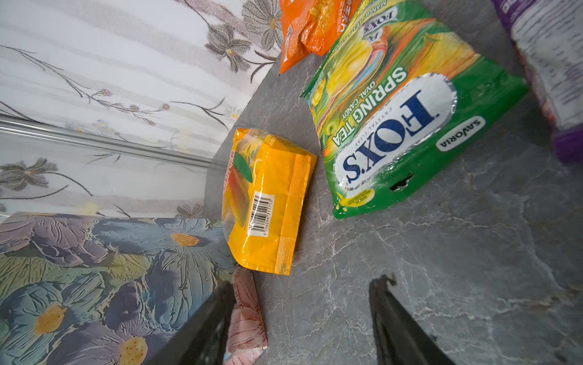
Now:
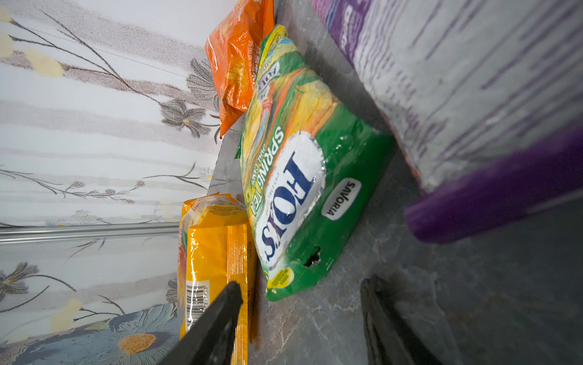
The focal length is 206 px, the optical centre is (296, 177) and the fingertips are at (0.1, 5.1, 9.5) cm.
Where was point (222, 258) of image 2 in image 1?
[287, 180]
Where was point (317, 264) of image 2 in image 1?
[402, 189]
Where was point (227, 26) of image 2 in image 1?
out of view
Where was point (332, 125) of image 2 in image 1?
[473, 71]
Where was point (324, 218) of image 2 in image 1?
[435, 148]
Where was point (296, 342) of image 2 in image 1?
[351, 251]
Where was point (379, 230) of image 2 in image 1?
[474, 166]
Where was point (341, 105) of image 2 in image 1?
[484, 56]
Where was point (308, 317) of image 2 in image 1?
[371, 233]
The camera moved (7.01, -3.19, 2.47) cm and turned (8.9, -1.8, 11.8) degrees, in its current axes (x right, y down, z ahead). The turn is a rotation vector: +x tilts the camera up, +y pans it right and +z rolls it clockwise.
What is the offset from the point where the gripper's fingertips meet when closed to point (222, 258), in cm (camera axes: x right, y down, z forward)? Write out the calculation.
In image 1: (287, 180)
Lens distortion: small
Without the rotation = (287, 180) rotated by (-8.9, 1.8, -11.8) degrees = (297, 213)
Shift in x = 297 - 222 = 75 px
Pixels from centre = 297 - 296 = 1 px
Depth = (focal length * move right - pixels from centre * move ahead) / shift = (206 * 7.01 - 1 * 2.47) / 75 = (1444.06 - 2.47) / 75 = 1441.59 / 75 = 19.2 cm
Right of the camera ~ -6.9 cm
Down from the camera ~ 7.1 cm
From the fingertips = (right, down, depth) - fingertips = (-6.9, 7.1, 19.2) - (0.1, 5.1, 9.5) = (-7.0, 2.0, 9.7) cm
Between the fingers? no
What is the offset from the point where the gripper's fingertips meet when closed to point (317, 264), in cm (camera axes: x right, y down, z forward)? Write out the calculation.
In image 1: (402, 189)
Lens distortion: small
Without the rotation = (402, 189) rotated by (-8.9, 1.8, -11.8) degrees = (415, 198)
Shift in x = 415 - 317 = 98 px
Pixels from centre = 415 - 296 = 119 px
Depth = (focal length * move right - pixels from centre * move ahead) / shift = (206 * 7.01 - 119 * 2.47) / 98 = (1444.06 - 293.93) / 98 = 1150.13 / 98 = 11.7 cm
Right of the camera ~ 1.2 cm
Down from the camera ~ 4.6 cm
From the fingertips = (right, down, depth) - fingertips = (1.2, 4.6, 11.7) - (0.1, 5.1, 9.5) = (1.1, -0.5, 2.2) cm
Between the fingers? no
